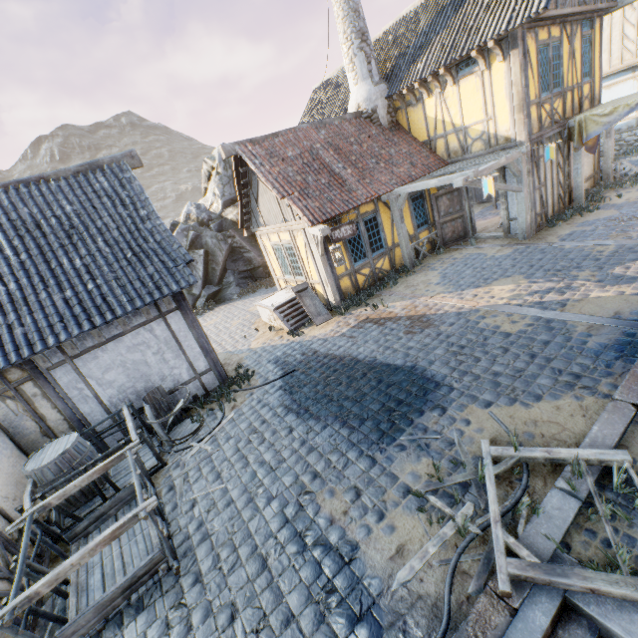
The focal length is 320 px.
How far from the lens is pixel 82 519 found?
18.5 ft

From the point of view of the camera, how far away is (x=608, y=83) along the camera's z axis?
54.0ft

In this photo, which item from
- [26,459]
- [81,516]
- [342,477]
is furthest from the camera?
[26,459]

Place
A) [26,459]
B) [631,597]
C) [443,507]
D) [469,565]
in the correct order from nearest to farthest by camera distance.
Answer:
[631,597]
[469,565]
[443,507]
[26,459]

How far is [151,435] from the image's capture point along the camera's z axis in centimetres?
733

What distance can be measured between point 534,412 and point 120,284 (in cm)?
775

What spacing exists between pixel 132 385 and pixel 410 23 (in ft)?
53.6

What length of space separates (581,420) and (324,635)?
4.18 m

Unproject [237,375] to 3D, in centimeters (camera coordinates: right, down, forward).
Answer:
(-224, 156, 881)

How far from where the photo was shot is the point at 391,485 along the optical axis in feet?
14.6

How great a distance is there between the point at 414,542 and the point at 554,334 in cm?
479

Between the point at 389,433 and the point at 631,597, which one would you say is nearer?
the point at 631,597

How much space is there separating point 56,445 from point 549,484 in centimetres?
816

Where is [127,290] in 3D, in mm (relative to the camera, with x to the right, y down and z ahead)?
(-3903, -578, 6488)

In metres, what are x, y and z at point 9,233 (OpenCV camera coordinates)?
(-6.27, -1.73, 6.46)

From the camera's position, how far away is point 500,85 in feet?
31.3

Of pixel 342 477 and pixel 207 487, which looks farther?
pixel 207 487

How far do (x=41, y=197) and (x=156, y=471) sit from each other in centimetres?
629

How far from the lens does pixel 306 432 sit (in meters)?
5.99

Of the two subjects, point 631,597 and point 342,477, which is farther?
point 342,477

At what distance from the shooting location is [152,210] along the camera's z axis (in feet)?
24.2

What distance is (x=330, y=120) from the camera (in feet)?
38.2

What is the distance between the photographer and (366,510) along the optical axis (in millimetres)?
4266
